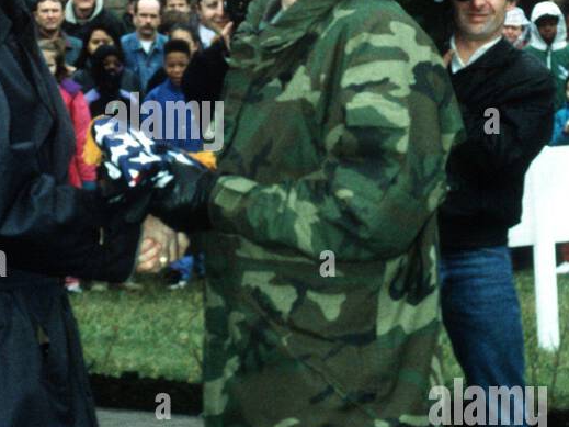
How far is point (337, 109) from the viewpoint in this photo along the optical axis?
359 cm

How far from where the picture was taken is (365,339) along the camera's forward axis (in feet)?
11.9

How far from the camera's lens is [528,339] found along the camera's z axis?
11.2 m

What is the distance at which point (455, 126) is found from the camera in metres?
3.68

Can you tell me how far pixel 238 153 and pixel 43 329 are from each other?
515 mm

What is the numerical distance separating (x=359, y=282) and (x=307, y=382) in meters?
0.21

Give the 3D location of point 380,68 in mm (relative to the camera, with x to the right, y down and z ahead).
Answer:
(180, -270, 3553)

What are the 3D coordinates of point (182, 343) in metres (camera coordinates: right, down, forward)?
(-0.58, 0.74, 10.78)

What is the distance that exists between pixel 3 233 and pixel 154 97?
32.2 ft

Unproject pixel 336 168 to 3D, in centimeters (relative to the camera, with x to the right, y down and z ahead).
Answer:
(10, -8, 355)

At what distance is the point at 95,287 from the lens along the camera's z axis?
1351cm

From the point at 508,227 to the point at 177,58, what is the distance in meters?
7.12

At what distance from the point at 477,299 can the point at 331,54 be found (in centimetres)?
255

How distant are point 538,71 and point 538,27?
10.5 meters

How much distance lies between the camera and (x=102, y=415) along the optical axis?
9259 millimetres

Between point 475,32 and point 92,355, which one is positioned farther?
point 92,355

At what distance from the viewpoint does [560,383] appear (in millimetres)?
9840

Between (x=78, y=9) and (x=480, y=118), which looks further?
(x=78, y=9)

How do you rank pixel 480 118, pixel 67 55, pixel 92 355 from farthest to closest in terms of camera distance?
pixel 67 55
pixel 92 355
pixel 480 118

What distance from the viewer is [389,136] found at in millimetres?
3521

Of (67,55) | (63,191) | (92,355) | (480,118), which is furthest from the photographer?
(67,55)

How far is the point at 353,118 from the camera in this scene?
3530 mm
